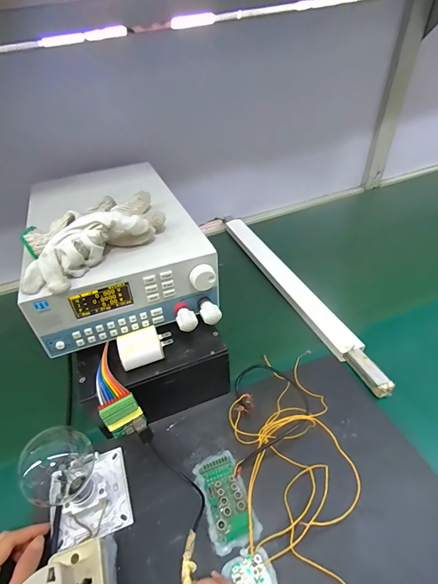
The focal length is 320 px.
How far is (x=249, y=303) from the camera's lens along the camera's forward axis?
0.561 meters

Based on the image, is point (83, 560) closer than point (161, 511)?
Yes

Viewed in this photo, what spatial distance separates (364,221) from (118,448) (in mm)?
742

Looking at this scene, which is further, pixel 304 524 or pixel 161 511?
pixel 161 511

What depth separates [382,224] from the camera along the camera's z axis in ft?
2.622

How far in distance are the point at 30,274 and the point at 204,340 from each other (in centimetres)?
20.8

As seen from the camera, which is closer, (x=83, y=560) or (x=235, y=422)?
(x=83, y=560)

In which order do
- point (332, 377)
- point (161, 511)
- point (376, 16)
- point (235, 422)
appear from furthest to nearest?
point (376, 16) > point (332, 377) > point (235, 422) > point (161, 511)

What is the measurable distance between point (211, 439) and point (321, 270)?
545 mm

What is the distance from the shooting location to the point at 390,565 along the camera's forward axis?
0.306 metres

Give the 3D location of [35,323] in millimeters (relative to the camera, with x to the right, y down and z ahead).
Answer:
(-194, 34, 321)

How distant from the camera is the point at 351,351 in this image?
46.8cm

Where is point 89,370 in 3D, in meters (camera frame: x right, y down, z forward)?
(-0.163, 0.099, 0.382)

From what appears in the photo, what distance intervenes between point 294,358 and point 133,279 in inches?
11.11

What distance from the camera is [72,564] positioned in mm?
289

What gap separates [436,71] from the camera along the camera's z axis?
1064 millimetres

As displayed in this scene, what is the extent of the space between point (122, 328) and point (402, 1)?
82.3cm

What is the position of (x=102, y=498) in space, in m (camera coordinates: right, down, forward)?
(-0.132, 0.232, 0.339)

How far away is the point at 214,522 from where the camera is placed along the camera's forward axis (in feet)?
1.084

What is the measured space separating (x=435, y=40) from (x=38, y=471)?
143.7 centimetres

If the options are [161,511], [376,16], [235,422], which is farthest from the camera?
[376,16]

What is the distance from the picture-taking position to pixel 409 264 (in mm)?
767

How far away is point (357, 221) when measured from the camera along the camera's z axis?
812mm
